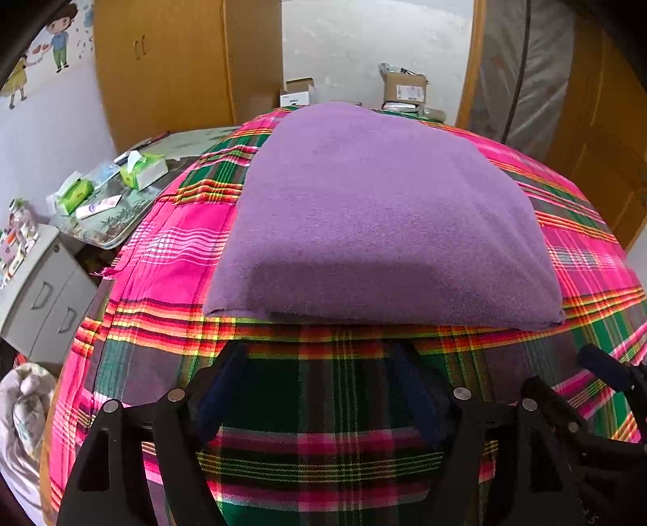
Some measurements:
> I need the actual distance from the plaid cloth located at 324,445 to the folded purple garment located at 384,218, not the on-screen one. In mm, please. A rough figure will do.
105
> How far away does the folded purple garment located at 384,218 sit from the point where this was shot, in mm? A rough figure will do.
107
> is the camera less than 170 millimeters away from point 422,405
yes
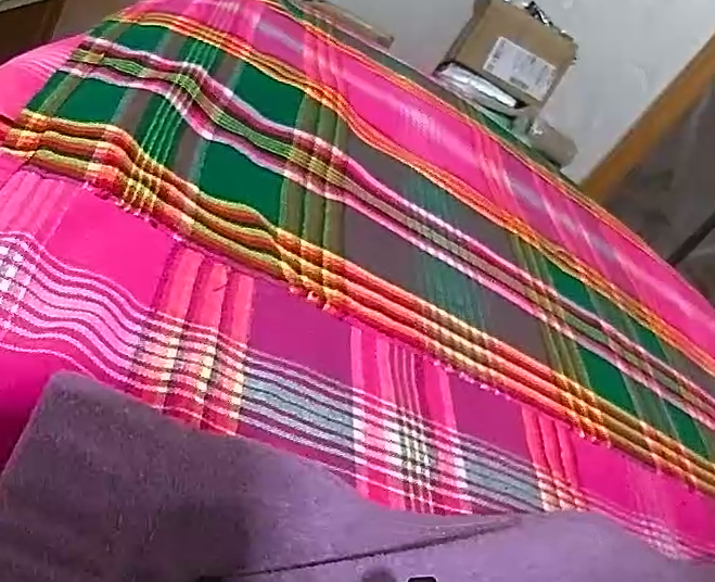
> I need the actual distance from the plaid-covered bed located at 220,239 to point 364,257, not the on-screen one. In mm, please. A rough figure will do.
64
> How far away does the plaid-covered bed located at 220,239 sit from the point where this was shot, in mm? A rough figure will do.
214
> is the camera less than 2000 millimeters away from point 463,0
yes
